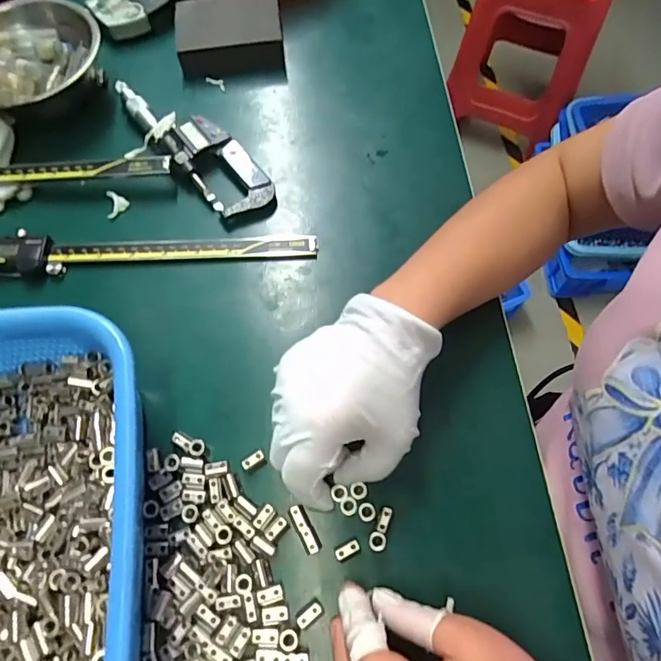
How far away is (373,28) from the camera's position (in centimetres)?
48.1

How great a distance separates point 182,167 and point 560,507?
1.237ft

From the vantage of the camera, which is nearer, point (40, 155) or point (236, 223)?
point (236, 223)

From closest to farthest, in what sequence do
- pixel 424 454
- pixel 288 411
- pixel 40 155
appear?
1. pixel 288 411
2. pixel 424 454
3. pixel 40 155

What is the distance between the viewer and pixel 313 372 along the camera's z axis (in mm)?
278

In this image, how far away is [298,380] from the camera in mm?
276

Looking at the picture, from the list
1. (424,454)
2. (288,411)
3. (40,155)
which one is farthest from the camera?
(40,155)

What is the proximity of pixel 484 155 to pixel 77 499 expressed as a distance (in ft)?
4.65

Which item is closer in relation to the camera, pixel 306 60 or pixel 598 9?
pixel 306 60

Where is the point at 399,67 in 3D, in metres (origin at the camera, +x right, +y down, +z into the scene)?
(0.064, -0.243, 0.447)

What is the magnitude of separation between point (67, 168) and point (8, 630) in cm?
32.1

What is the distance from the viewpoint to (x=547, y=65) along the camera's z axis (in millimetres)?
1668

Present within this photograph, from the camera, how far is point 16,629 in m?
0.26

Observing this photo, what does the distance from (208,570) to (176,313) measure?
6.86 inches

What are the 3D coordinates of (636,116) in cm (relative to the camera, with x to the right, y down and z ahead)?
(18.2, -12.7, 28.7)

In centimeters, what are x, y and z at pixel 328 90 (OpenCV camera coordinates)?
(-0.1, -21.7, 43.5)

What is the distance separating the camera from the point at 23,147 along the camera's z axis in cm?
43.4

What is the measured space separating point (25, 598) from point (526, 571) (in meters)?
0.29

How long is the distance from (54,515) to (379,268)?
0.27 metres

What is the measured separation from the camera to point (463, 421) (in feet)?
1.03

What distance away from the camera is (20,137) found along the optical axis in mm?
429

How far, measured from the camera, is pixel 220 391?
0.34 meters

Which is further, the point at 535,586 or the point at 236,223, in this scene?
the point at 236,223
